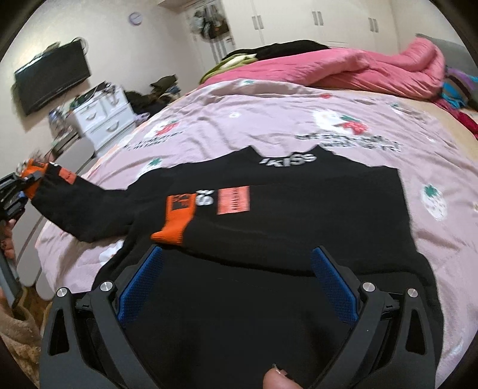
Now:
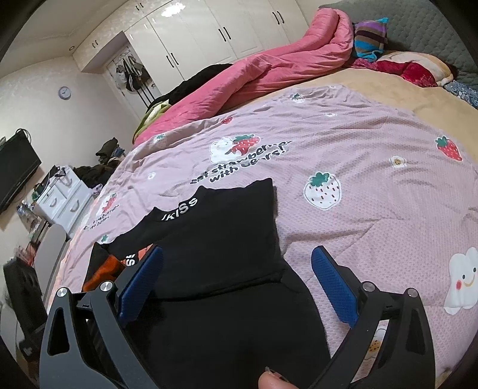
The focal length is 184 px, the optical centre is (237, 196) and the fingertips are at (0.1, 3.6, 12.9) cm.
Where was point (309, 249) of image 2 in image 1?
[431, 249]
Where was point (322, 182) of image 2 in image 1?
[433, 195]
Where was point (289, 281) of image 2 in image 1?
[425, 274]
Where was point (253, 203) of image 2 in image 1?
[389, 185]
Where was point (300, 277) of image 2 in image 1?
[433, 273]
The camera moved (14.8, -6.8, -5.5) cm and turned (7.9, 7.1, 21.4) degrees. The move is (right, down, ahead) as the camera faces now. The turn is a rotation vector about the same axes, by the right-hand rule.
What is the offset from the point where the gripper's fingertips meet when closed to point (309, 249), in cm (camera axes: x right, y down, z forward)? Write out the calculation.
In image 1: (431, 249)
Lens distortion: too large to triangulate
Depth ≈ 19.9 cm
Right of the camera ≈ 8.5 cm
Down from the camera ≈ 6.2 cm
From the fingertips = (right, down, depth) - fingertips = (8.5, 6.2, 19.9) - (0.1, 3.6, 12.9) = (8.4, 2.6, 7.0) cm
Between the fingers? no
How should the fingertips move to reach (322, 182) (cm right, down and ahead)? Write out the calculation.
In image 1: (433, 195)
Lens distortion: too large to triangulate
Depth ≈ 26.5 cm
Right of the camera ≈ 13.3 cm
Down from the camera ≈ -2.2 cm
From the fingertips = (right, down, depth) - fingertips = (13.3, -2.2, 26.5) - (0.1, 3.6, 12.9) = (13.2, -5.8, 13.6) cm
Between the fingers? no
